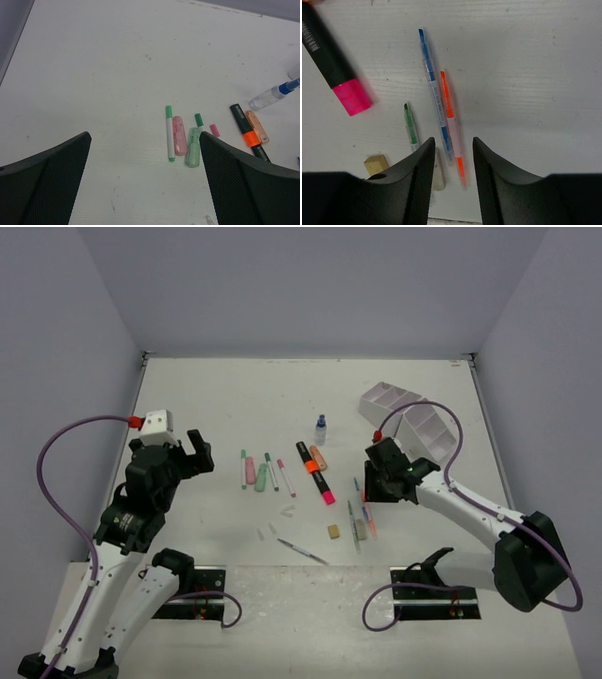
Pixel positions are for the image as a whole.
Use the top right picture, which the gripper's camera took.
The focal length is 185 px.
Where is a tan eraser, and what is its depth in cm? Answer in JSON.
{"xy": [376, 164], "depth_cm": 21.7}
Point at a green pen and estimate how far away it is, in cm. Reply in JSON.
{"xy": [410, 124], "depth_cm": 19.6}
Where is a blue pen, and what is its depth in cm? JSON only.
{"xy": [436, 100], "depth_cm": 18.4}
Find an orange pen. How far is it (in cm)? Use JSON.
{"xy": [449, 112], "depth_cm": 18.6}
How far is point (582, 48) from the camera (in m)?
0.152
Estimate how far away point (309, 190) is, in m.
0.033
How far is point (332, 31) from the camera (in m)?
0.169
